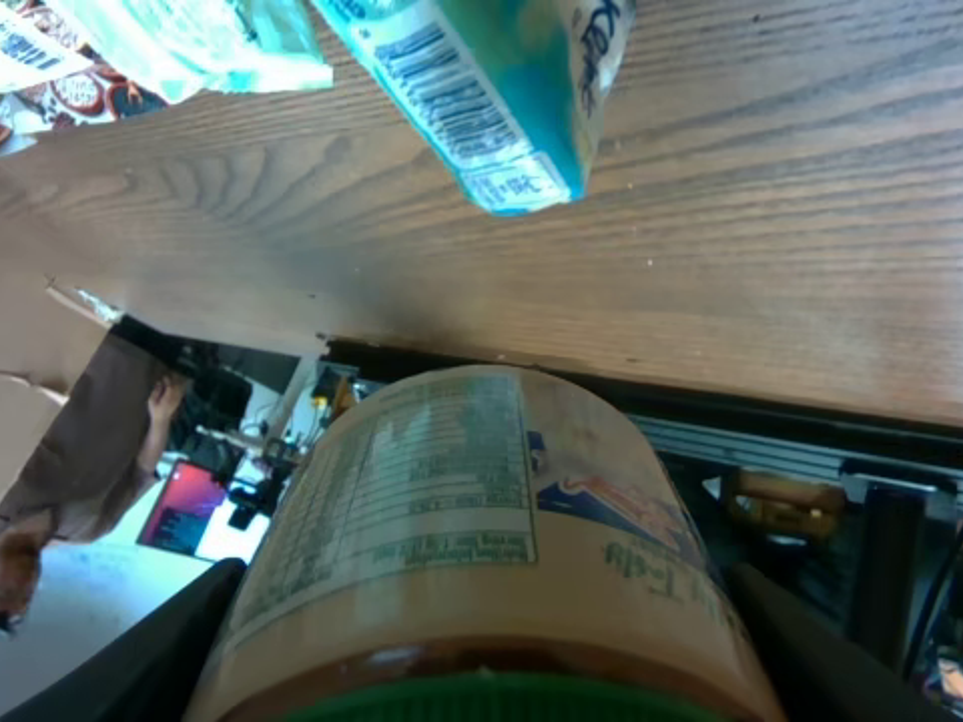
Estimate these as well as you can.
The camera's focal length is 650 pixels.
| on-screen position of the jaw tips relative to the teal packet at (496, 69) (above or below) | Below. |
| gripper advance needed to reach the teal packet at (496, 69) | 38mm. |
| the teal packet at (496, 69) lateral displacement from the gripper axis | Left: 1mm. |
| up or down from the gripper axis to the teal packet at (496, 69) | Up. |
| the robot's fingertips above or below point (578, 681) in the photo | Above. |
